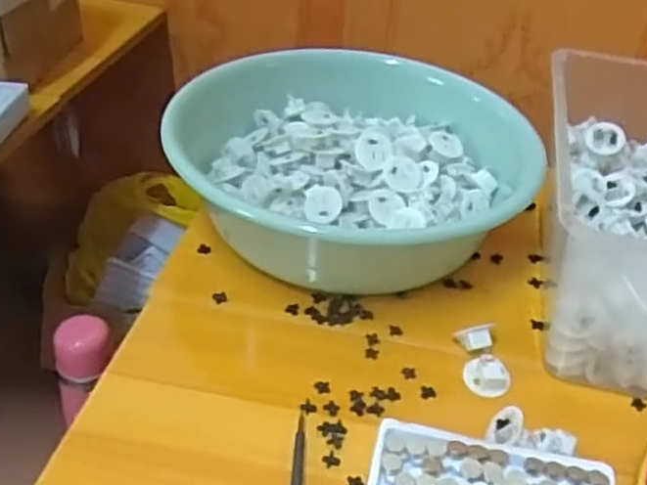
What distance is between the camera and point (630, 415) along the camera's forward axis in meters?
0.497

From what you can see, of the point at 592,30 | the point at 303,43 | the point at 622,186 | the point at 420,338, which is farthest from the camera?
the point at 303,43

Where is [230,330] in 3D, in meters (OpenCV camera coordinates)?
(-0.067, 0.063, 0.538)

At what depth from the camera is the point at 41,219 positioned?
4.237ft

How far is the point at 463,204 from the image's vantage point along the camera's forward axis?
613 mm

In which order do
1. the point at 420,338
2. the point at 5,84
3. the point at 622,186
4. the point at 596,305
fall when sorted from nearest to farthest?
the point at 596,305 < the point at 420,338 < the point at 622,186 < the point at 5,84

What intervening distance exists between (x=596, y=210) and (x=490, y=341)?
0.151 meters

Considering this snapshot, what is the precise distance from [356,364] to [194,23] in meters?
0.658

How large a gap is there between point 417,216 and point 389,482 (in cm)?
24.4

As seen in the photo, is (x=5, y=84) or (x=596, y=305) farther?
(x=5, y=84)

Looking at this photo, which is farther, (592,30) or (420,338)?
(592,30)

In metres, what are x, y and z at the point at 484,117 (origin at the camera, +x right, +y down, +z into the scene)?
(0.139, -0.108, 0.633)

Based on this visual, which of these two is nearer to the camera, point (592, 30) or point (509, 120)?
point (509, 120)

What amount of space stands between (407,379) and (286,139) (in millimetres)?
252

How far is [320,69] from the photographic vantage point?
2.121 feet

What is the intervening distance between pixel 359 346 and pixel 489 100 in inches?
9.67

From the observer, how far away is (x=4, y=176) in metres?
1.254

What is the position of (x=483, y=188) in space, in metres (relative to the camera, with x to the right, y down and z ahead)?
(0.136, -0.046, 0.622)

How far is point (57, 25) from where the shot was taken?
834 millimetres

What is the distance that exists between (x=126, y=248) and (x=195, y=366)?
1.952 feet

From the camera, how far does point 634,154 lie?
0.633 meters

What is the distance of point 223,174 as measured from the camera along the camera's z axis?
619 millimetres

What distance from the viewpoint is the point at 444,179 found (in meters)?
0.636
